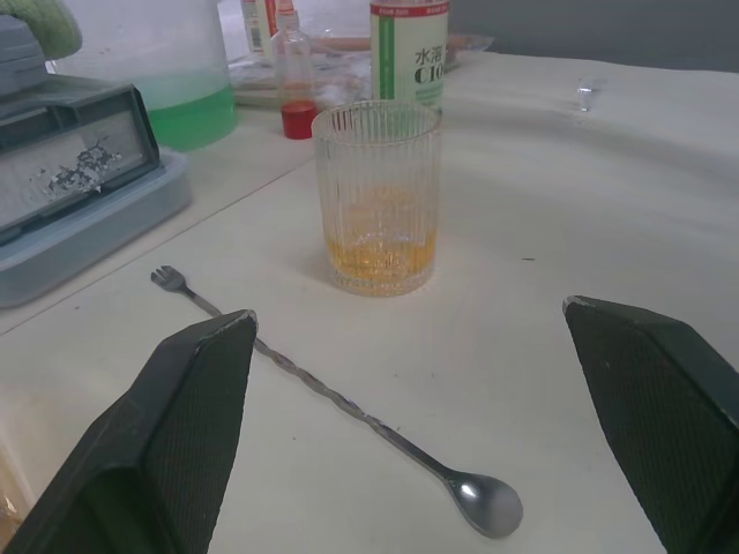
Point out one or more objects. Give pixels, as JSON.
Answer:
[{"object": "ribbed clear glass", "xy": [378, 196]}]

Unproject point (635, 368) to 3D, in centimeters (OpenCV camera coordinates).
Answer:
(4.4, 1.5, 7.5)

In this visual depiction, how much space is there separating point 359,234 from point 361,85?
314 millimetres

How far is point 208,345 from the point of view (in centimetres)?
7.6

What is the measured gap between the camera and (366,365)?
0.226 m

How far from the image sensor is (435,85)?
0.395 metres

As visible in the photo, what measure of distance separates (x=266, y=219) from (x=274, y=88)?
26.0cm

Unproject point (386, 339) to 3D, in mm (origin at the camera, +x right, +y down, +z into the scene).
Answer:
(9, 33, 240)

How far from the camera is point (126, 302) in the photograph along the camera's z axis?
11.02 inches

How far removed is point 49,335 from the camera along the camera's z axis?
0.260 meters

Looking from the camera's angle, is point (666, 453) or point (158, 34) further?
point (158, 34)

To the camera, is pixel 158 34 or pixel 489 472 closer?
pixel 489 472

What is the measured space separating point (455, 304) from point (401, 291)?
0.032 metres

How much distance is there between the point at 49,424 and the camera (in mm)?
208

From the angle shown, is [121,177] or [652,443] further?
[121,177]

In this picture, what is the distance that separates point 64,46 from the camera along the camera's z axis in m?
0.355

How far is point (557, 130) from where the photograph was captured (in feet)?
1.496

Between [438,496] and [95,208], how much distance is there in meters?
0.280
